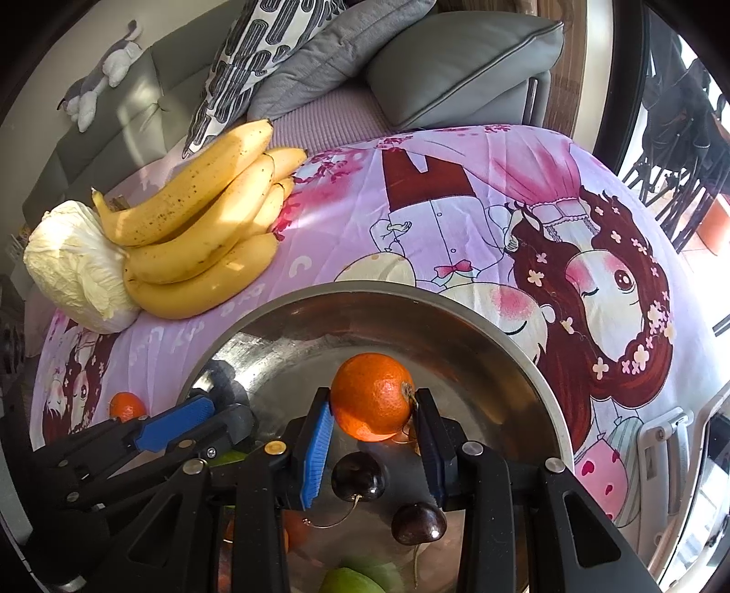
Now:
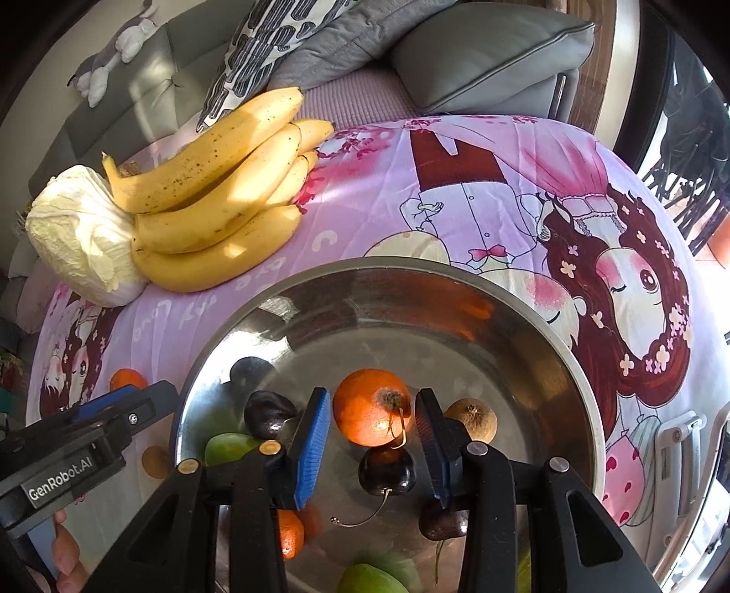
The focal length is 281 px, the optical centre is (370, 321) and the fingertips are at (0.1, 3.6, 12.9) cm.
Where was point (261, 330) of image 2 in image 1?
[242, 353]
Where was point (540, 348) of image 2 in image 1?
[502, 361]
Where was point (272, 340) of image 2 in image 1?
[253, 362]
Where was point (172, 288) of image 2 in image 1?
[163, 316]
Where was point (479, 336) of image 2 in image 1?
[445, 351]
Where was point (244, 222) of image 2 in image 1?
[225, 252]
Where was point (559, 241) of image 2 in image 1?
[527, 250]
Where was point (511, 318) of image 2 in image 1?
[473, 333]
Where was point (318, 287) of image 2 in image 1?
[293, 311]
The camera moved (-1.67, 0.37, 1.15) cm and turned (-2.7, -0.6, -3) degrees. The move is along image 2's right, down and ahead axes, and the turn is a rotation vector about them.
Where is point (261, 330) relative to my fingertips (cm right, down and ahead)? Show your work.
In image 1: (242, 353)
Lens distortion: too large to triangulate
Depth ~ 15.6 cm
Right of the camera ~ -6.4 cm
Down from the camera ~ 0.5 cm
Offset = (right, down, depth) - fingertips = (-6.4, 0.5, 15.6) - (0.1, 3.6, 12.9) = (-6.5, -3.1, 2.7) cm
Between the fingers? no
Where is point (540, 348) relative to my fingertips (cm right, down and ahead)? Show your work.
In image 1: (502, 361)
Lens distortion: too large to triangulate
Depth ~ 11.8 cm
Right of the camera ~ 8.3 cm
Down from the camera ~ 1.3 cm
Offset = (right, down, depth) - fingertips = (8.3, 1.3, 11.8) - (0.1, 3.6, 12.9) = (8.2, -2.3, -1.1) cm
Between the fingers? no
